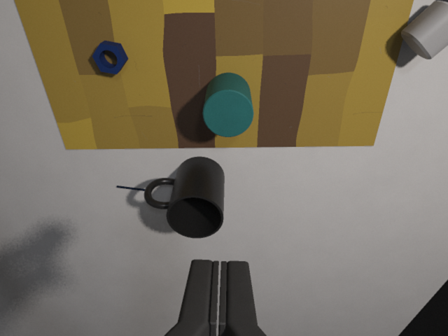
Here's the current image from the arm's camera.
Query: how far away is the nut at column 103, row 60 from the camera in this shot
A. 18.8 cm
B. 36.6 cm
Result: B.
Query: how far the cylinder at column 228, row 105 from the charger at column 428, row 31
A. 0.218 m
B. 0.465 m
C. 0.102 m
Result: A.
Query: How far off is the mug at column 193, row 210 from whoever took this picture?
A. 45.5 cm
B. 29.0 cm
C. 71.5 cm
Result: A.
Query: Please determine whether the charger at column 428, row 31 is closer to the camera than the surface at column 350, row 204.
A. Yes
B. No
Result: A.
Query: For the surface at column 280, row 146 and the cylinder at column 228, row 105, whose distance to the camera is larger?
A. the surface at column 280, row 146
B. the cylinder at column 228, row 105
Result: A.
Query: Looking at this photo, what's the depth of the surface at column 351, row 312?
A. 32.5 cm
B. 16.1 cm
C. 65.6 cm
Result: C.
